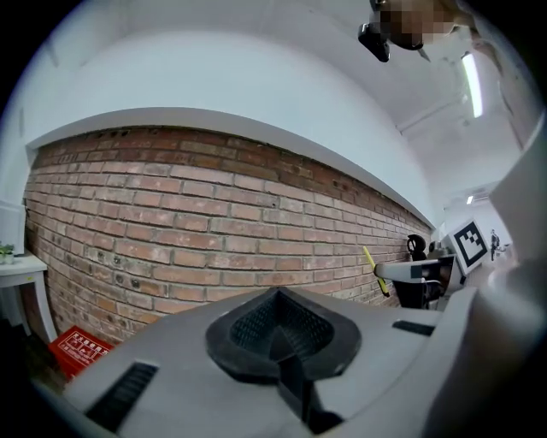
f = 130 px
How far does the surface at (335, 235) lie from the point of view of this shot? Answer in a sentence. The distance between the lens and the surface at (335, 235) is 589 millimetres.
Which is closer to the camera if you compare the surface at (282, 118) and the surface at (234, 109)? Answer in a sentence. Comparing the surface at (282, 118) and the surface at (234, 109), the smaller distance from the camera belongs to the surface at (234, 109).
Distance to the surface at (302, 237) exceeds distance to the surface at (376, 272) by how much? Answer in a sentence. From the camera, the surface at (302, 237) is more distant than the surface at (376, 272) by 354 millimetres.
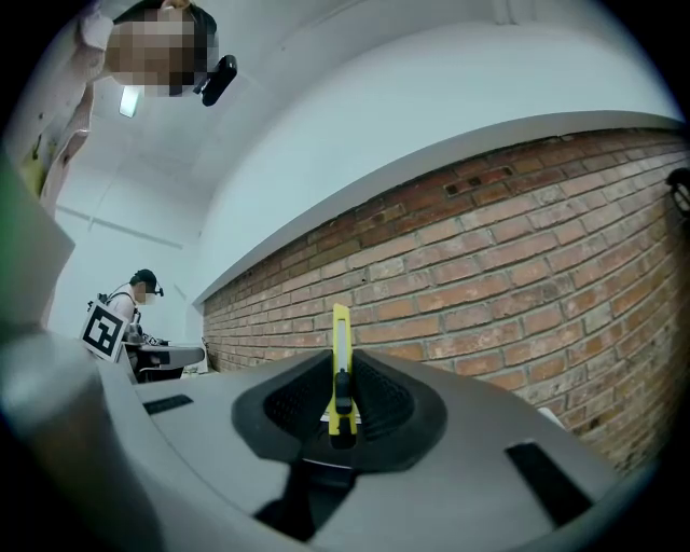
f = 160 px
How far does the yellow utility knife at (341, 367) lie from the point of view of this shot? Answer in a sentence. The distance between the lens and the yellow utility knife at (341, 367) is 104 millimetres.
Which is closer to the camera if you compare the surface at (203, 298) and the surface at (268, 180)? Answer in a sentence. Comparing the surface at (203, 298) and the surface at (268, 180), the smaller distance from the camera belongs to the surface at (268, 180).
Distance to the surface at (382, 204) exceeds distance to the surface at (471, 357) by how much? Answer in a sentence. From the camera, the surface at (382, 204) is more distant than the surface at (471, 357) by 217 millimetres.
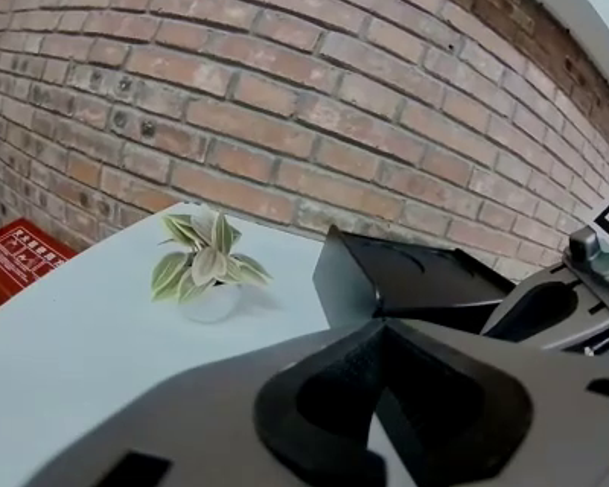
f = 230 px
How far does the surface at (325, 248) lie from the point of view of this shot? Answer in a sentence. The distance between the lens and the surface at (325, 248) is 282 millimetres.
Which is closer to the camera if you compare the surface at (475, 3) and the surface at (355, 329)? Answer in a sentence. Comparing the surface at (475, 3) and the surface at (355, 329), the smaller distance from the camera belongs to the surface at (355, 329).
